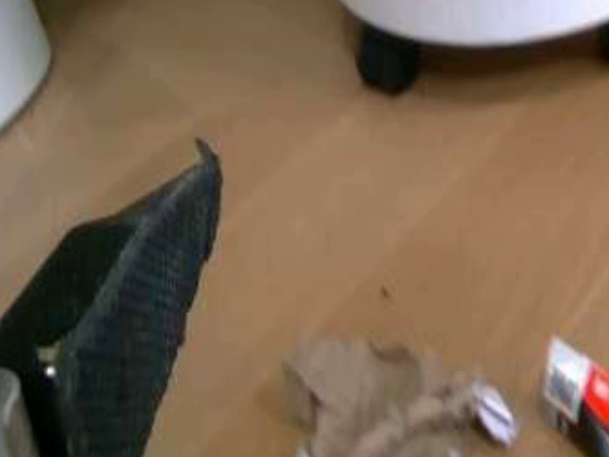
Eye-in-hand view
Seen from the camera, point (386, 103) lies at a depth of 56.7 cm.
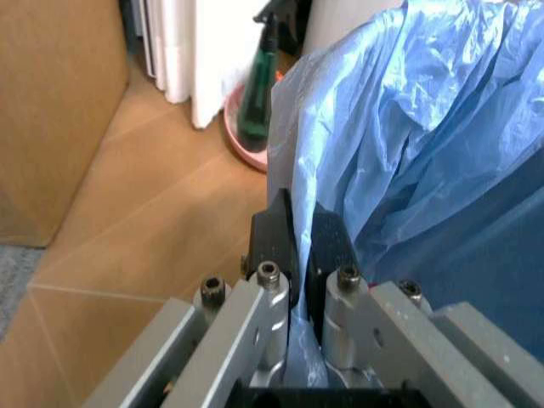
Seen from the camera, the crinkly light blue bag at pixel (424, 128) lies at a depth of 16.2 cm.
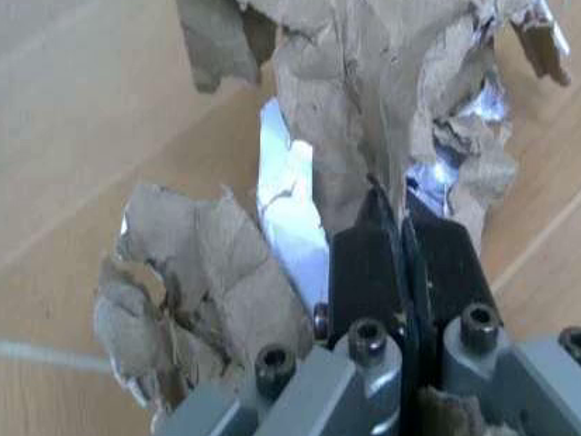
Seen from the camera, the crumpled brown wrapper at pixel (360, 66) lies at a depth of 13.5 cm.
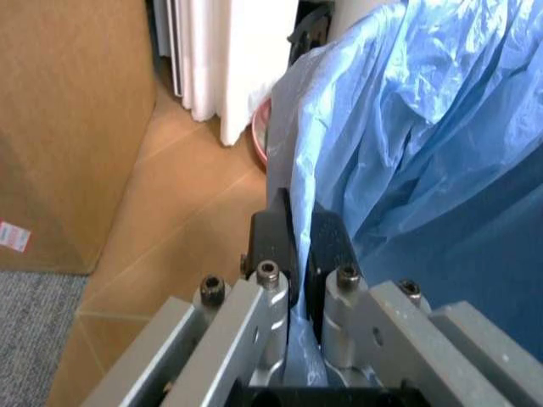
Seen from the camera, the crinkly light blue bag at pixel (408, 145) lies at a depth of 17.4 cm.
